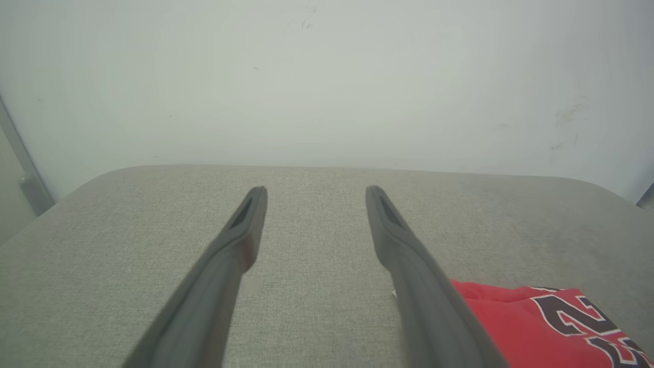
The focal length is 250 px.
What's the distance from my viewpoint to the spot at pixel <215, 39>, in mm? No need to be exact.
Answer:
529 mm
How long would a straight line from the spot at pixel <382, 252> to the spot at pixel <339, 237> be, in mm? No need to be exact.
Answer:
247 mm
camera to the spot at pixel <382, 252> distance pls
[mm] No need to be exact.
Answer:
83 mm
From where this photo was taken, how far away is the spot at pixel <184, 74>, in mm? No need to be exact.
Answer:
559 mm
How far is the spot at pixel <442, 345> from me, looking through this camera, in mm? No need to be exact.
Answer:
52 mm
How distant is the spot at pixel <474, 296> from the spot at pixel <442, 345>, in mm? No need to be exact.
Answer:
250 mm
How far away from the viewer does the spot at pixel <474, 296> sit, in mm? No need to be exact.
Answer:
249 mm
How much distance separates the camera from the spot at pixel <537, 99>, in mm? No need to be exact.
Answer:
642 mm
